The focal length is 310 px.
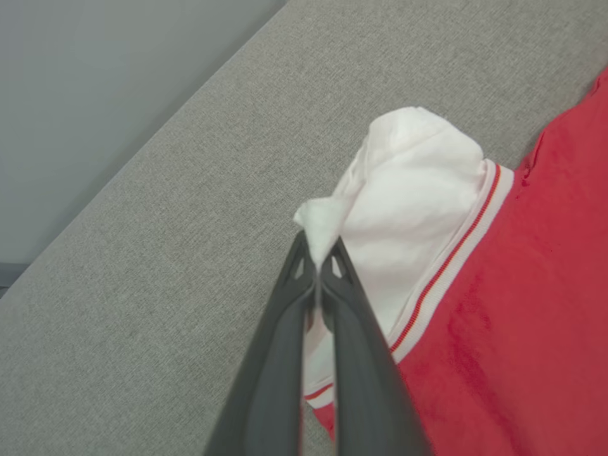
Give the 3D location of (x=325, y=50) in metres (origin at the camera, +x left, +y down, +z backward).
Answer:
(-0.017, -0.133, -0.225)

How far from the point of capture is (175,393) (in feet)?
0.625

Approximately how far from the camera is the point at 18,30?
0.281 meters

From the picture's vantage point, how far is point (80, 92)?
1.201 ft

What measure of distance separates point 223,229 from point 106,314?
0.102 m

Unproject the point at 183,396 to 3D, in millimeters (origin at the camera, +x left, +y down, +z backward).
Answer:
(72, 102, -189)

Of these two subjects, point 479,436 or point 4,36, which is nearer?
point 479,436

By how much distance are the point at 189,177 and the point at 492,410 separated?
232 mm

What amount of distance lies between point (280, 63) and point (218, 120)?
0.066 meters

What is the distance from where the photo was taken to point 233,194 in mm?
211

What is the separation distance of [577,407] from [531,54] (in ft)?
0.673

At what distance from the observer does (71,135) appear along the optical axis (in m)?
0.399

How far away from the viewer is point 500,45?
0.193 metres

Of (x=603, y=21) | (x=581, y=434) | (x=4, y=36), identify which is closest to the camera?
(x=581, y=434)

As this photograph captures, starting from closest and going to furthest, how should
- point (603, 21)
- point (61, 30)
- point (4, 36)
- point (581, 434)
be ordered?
point (581, 434)
point (603, 21)
point (4, 36)
point (61, 30)

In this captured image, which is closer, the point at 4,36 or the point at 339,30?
the point at 339,30

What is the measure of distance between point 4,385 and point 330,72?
0.336 meters

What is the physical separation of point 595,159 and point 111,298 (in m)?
0.315

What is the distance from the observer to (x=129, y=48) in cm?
36.2

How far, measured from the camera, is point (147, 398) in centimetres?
19.4

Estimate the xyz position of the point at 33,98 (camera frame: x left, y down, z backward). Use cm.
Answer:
(30.8, -14.7, -33.8)

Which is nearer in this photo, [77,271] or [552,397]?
[552,397]

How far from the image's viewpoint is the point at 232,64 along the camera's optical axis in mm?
249
